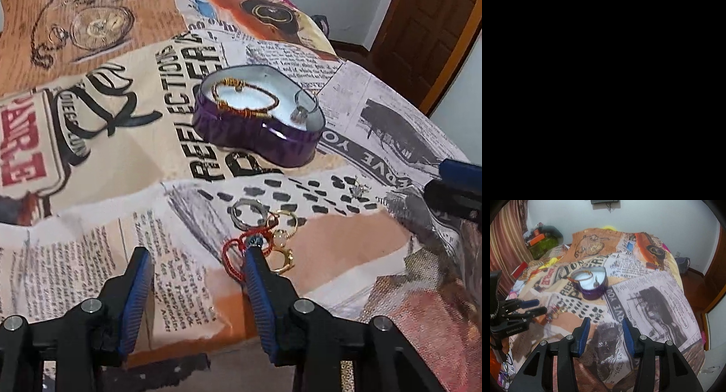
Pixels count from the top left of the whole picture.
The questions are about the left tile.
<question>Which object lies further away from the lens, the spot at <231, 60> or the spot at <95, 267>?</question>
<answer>the spot at <231, 60></answer>
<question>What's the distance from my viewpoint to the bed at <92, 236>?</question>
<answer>approximately 5.5in</answer>
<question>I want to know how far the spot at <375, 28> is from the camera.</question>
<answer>approximately 67.9in</answer>
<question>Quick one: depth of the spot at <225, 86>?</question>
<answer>approximately 8.1in</answer>
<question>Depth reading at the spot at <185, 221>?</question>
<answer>approximately 5.8in</answer>
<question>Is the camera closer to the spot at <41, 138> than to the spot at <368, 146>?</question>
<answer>yes</answer>
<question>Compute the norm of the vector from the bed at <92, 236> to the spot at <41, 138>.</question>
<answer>approximately 4.5in</answer>
